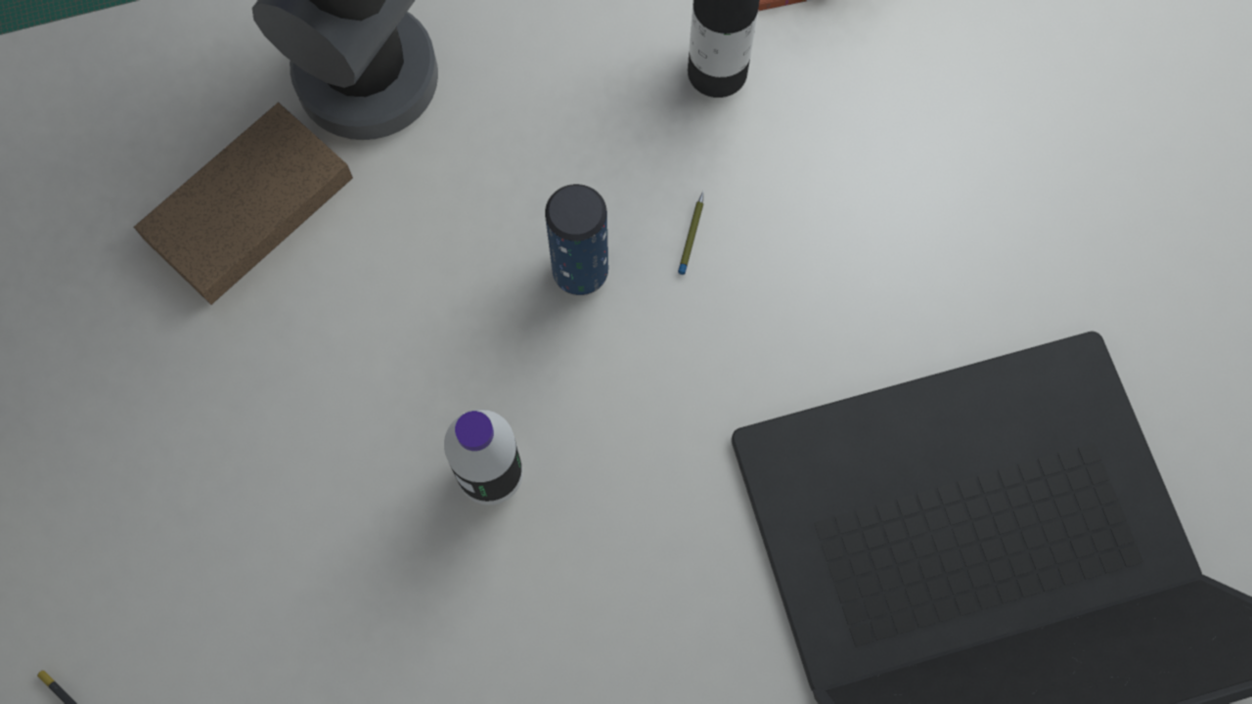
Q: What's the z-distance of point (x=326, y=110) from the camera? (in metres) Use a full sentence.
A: From the viewpoint of this photo, point (x=326, y=110) is 1.30 metres away.
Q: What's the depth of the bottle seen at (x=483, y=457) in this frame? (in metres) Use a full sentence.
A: Judging by eye, the bottle seen at (x=483, y=457) is 1.11 metres from the camera.
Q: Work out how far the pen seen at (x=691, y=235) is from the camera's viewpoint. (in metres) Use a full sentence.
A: The distance between the lens and the pen seen at (x=691, y=235) is 1.29 metres.
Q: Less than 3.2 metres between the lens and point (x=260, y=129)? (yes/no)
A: yes
